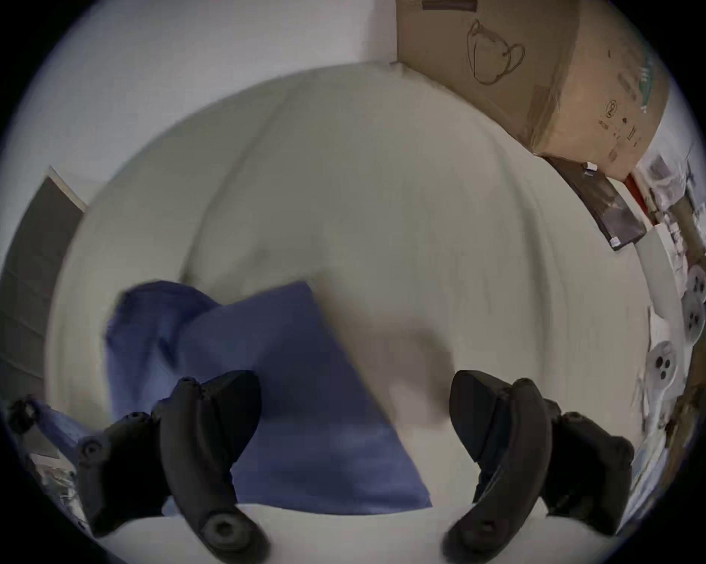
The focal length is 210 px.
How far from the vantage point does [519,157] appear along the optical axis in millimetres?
156

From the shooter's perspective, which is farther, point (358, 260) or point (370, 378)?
point (358, 260)

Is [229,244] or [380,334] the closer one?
[380,334]

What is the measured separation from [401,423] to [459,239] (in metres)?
0.10

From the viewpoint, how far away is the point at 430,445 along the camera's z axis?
76 mm

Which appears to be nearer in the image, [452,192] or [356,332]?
[356,332]

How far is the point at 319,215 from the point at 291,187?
0.119 feet

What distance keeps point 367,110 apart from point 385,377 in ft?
0.81

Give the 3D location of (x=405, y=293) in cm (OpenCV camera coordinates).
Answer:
(2.6, 0.6, 10.4)

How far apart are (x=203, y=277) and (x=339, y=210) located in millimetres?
96

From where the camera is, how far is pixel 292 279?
10.9 centimetres

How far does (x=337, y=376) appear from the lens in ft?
0.29

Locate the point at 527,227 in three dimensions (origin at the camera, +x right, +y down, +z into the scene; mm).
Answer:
(129, -40, 120)

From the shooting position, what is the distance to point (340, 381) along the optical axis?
89mm

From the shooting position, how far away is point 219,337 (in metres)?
0.10

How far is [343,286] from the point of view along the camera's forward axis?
107mm

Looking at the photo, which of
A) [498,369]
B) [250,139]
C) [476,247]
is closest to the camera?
[498,369]

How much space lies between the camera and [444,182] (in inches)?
5.31

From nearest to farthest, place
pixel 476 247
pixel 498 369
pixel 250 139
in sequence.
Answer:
pixel 498 369 < pixel 476 247 < pixel 250 139

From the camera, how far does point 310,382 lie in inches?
3.50

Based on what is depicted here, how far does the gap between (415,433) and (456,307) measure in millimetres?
65

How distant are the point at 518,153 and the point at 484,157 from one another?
67mm

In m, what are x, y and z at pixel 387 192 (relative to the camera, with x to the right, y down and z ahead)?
(0.023, -0.059, 0.131)
